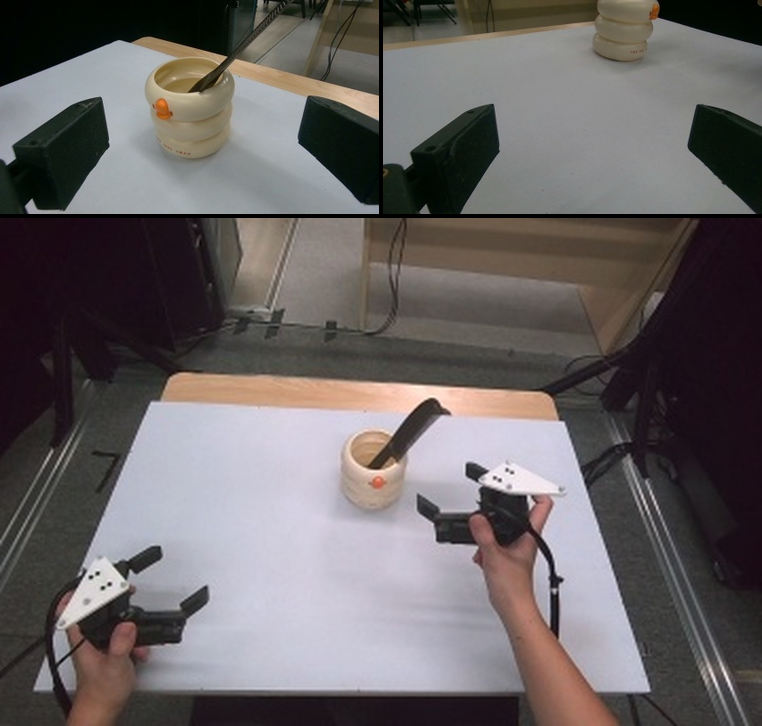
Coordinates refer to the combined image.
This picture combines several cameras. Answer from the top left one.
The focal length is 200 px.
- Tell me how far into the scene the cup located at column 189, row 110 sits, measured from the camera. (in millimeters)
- ~192 mm
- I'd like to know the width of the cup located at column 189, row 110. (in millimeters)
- ~95 mm
